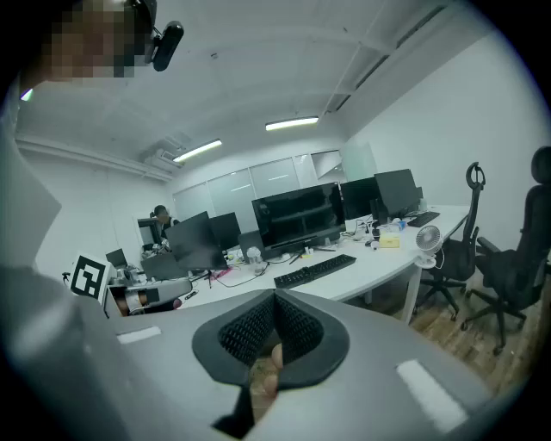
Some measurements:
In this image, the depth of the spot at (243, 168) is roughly 3.2 m.
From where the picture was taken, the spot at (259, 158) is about 3.2 m away.
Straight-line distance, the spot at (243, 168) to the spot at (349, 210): 2.8 m.
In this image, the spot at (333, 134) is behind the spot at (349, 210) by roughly 1.9 m.
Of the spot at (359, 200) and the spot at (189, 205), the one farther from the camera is the spot at (189, 205).
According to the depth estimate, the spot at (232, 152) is 3.1 m from the camera.
